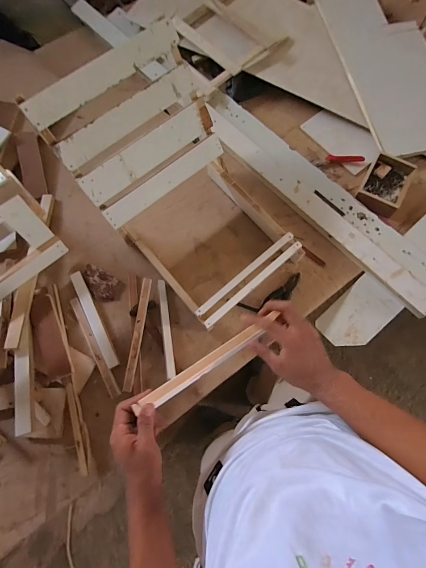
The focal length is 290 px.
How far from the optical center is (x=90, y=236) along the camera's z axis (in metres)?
0.781

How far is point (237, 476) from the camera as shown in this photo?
0.404m

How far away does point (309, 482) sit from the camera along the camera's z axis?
333 millimetres

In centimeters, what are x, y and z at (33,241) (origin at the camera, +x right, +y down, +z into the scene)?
(-40.0, -9.4, 65.4)

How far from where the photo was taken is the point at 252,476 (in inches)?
14.81

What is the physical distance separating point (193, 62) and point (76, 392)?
994mm

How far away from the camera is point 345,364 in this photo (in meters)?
1.382

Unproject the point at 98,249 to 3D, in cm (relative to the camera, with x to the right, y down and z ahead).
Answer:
(-30.0, -9.0, 76.7)

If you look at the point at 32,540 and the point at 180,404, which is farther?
the point at 32,540

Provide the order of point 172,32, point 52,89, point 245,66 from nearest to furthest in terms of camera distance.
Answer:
1. point 52,89
2. point 172,32
3. point 245,66

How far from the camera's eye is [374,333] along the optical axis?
704 millimetres

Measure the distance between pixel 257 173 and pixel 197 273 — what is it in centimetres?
32.0

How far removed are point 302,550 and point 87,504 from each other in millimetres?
1337

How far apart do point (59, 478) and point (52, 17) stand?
1.854 meters

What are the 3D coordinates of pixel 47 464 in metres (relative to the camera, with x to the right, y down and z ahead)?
(-0.354, 0.386, 0.629)

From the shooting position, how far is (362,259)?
704 mm

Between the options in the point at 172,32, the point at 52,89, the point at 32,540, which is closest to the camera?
the point at 52,89

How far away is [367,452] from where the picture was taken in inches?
15.03

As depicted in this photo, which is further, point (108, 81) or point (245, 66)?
point (245, 66)

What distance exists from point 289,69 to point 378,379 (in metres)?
1.296

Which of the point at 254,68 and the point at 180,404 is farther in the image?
the point at 254,68

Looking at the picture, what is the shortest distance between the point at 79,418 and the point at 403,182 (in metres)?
0.980

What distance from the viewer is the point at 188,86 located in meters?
0.632
